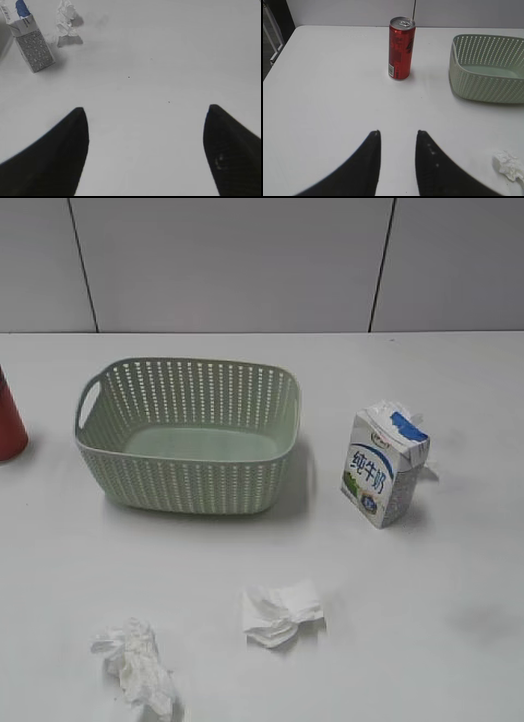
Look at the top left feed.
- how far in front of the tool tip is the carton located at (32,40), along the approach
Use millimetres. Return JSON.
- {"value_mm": 262}
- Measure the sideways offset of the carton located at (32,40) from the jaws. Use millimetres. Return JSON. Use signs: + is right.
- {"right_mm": -166}
